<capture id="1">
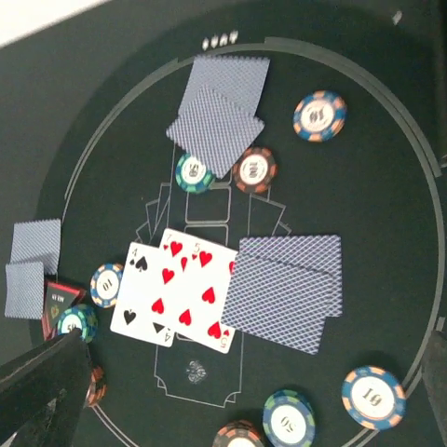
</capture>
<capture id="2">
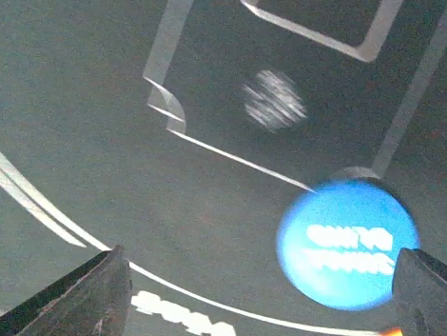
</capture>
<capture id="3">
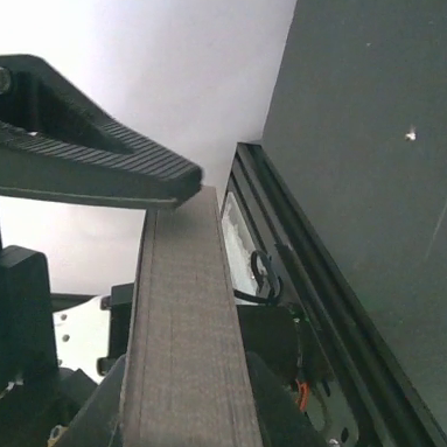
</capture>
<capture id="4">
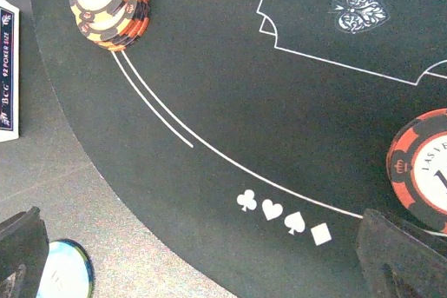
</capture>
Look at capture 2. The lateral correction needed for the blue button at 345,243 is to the right.
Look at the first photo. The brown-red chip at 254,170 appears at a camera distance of 0.32 meters.
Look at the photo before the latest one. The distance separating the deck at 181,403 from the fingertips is 0.04 meters.
